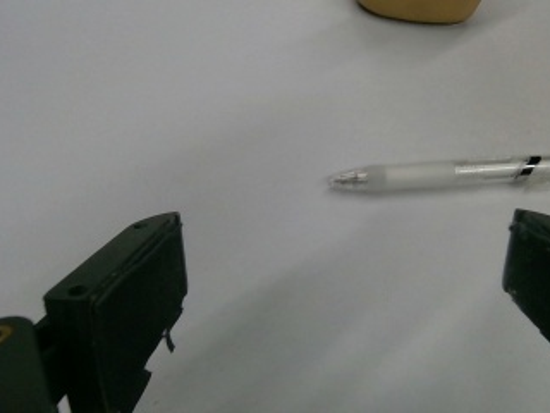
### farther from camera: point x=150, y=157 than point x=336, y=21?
No.

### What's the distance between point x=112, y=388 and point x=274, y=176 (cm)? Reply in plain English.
The distance from point x=112, y=388 to point x=274, y=176 is 11.3 cm.

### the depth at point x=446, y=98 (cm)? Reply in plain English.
Measured from the camera, point x=446, y=98 is 19.2 cm away.

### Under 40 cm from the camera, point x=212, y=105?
Yes.

